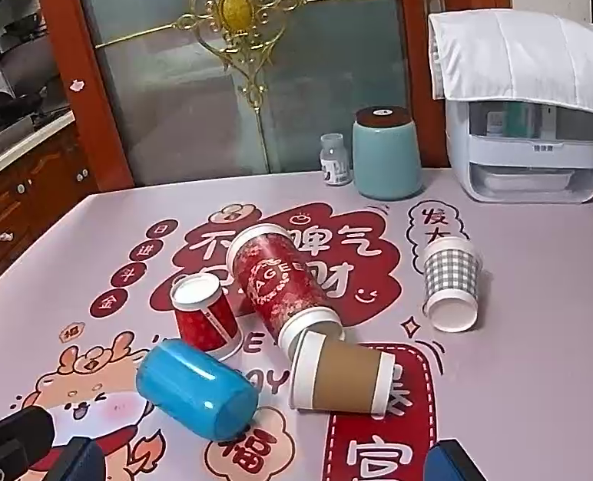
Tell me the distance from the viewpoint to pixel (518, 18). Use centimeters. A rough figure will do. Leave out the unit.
60
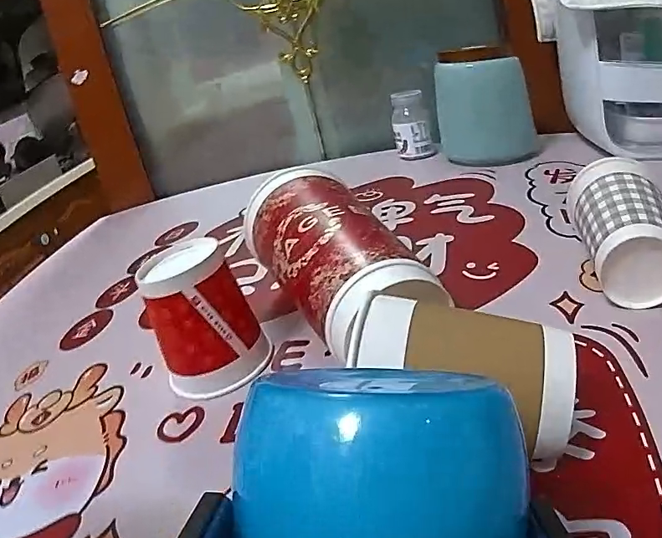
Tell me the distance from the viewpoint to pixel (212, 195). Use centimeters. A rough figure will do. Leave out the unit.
74
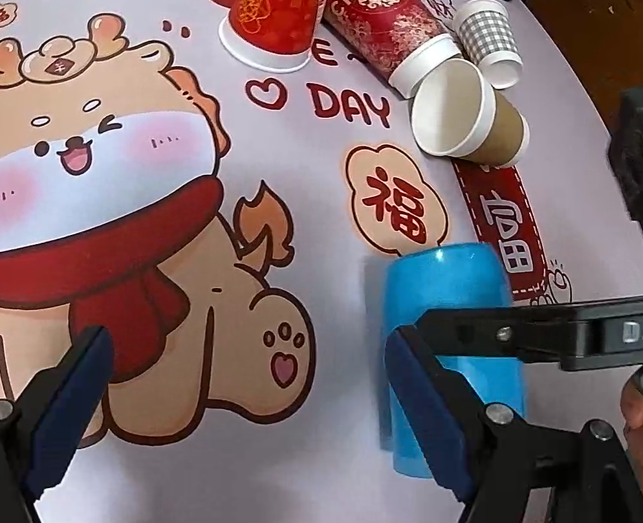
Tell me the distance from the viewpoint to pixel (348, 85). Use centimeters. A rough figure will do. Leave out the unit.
28
